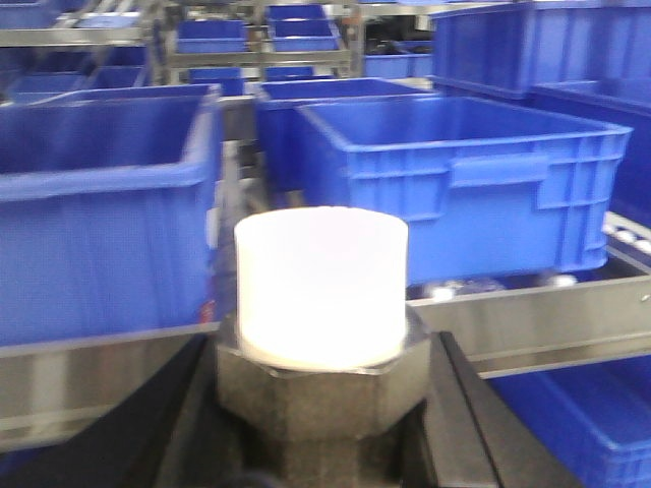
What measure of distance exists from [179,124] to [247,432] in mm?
795

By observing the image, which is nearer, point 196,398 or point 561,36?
point 196,398

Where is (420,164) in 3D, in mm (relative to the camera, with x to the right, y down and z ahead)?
(109, -59, 512)

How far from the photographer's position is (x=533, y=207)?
55.8 cm

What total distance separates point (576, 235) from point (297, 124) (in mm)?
425

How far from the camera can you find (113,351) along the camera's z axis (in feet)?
1.473

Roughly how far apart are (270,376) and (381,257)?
0.030 metres

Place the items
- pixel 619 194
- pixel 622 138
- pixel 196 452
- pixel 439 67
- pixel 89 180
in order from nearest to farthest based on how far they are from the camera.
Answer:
pixel 196 452
pixel 89 180
pixel 622 138
pixel 619 194
pixel 439 67

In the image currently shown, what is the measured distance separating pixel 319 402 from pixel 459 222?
493 millimetres

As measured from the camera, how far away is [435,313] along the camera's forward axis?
1.693ft

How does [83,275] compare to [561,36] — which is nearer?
[83,275]

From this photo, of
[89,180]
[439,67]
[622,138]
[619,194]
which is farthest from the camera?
[439,67]

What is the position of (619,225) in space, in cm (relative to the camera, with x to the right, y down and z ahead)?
(43.5, 0.5, 72.0)

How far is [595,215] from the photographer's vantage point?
1.875 feet

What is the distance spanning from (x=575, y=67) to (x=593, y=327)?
59.7 cm

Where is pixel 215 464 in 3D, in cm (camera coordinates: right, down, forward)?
(-1.8, 4.3, 9.0)

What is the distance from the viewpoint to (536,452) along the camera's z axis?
0.246ft

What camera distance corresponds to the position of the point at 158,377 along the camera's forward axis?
0.094 meters

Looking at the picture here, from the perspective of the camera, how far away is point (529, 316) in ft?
1.753

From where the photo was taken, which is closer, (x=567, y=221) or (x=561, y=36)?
(x=567, y=221)

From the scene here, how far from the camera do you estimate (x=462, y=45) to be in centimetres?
109.9

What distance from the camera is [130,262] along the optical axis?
435 millimetres

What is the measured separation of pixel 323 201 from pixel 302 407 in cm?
56.2
